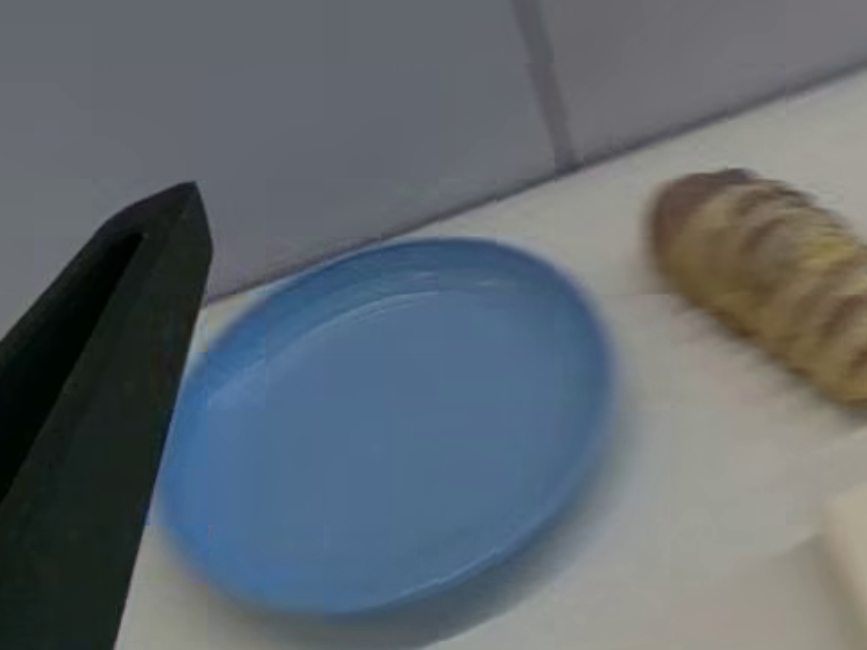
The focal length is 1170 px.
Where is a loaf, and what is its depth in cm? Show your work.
Pixel: (804, 287)
Opposite edges: (758, 350), (849, 222)
Apparent size = sqrt((849 - 758)^2 + (350 - 222)^2) = 157 px
Real size ≈ 6.5 cm
Distance from the camera = focal length * real size / apparent size = 1170 * 6.5 / 157 = 48.4 cm
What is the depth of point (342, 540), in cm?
46.9
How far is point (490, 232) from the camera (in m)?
0.603
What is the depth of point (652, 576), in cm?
43.2
